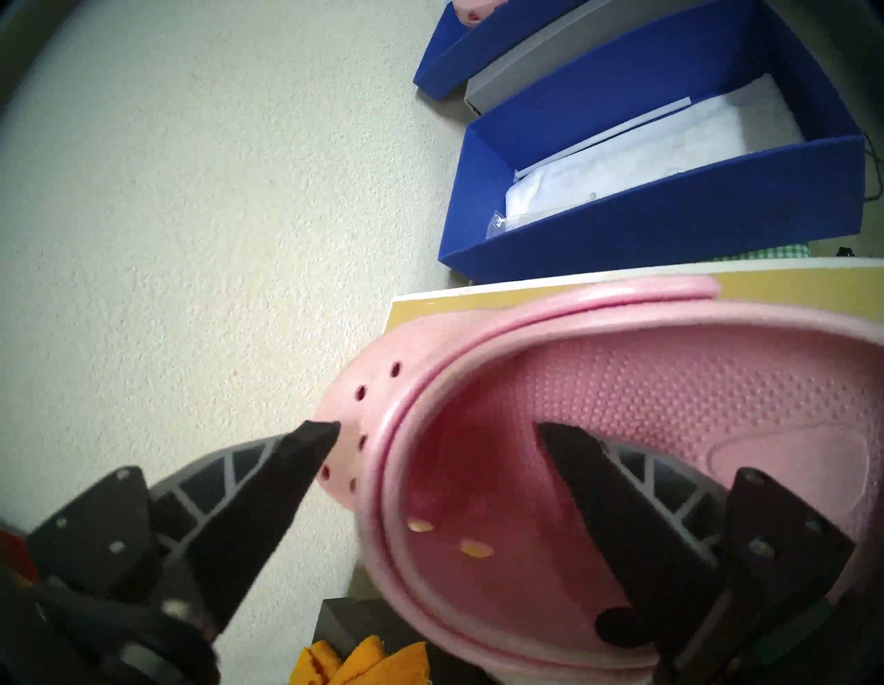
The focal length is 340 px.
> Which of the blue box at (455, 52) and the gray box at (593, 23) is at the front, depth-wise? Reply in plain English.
The gray box is in front.
